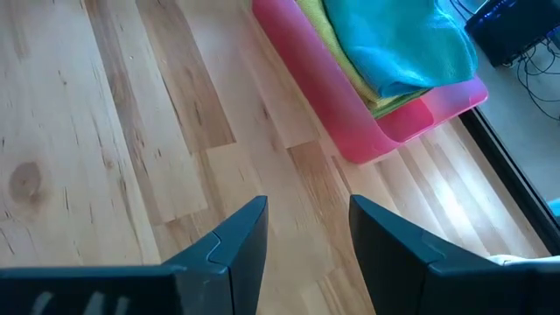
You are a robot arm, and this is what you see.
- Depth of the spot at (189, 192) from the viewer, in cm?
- 23.1 centimetres
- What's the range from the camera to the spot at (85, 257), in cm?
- 18.9 centimetres
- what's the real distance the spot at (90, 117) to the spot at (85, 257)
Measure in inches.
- 4.3 inches
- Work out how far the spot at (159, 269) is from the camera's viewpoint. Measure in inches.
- 1.4 inches
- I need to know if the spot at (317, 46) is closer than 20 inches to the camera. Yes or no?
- yes
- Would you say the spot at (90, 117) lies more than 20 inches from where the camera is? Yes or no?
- no
